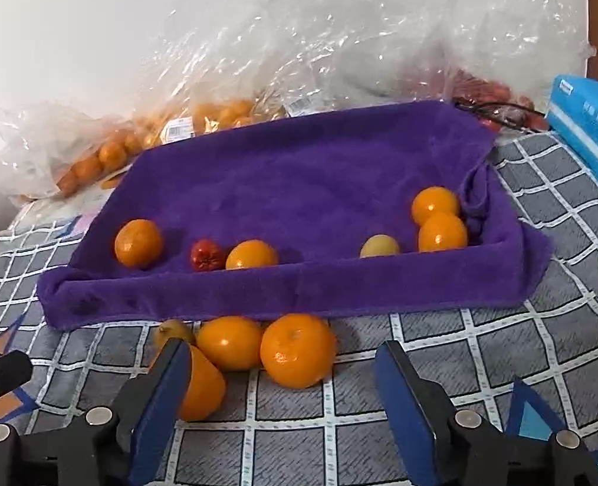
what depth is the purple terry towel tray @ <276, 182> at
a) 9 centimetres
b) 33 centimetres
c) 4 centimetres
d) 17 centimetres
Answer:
b)
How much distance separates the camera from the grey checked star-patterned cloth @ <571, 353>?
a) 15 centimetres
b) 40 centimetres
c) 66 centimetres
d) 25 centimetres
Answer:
a)
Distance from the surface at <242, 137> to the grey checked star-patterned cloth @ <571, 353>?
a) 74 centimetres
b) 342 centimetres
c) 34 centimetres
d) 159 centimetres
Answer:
c)
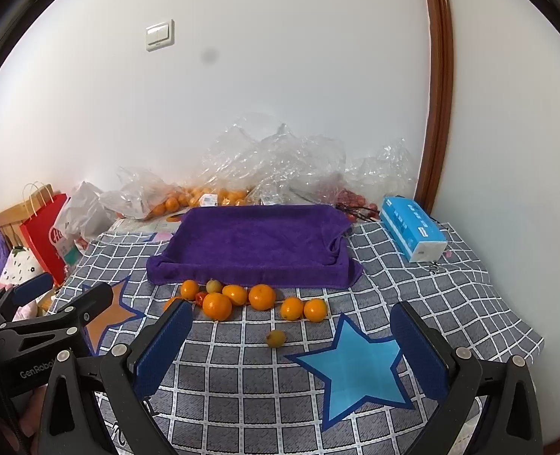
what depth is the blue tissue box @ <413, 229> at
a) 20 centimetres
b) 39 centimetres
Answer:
b)
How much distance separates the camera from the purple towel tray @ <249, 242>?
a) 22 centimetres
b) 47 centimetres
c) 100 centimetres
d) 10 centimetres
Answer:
b)
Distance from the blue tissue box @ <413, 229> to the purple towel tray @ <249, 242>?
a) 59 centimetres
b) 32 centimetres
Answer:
b)
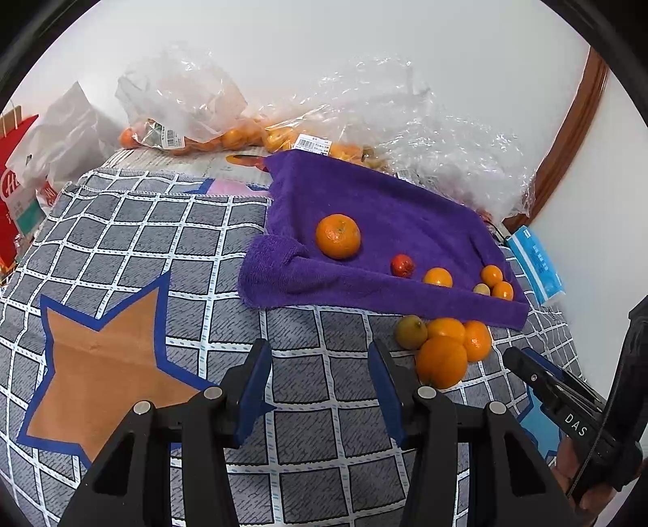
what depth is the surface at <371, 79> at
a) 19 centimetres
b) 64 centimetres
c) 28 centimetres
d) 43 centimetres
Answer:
c)
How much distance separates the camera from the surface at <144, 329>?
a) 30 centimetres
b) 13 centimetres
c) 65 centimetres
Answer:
b)
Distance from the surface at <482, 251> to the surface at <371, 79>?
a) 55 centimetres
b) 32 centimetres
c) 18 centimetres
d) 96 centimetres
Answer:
b)
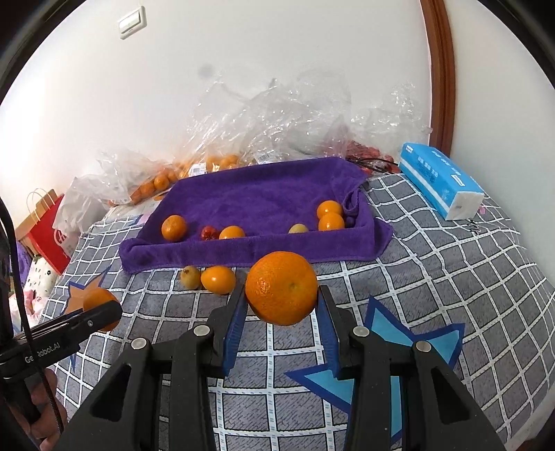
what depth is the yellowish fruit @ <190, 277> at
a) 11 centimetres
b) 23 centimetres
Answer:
b)
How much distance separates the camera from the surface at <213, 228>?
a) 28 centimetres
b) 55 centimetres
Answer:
a)
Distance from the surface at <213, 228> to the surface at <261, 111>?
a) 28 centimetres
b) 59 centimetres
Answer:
a)
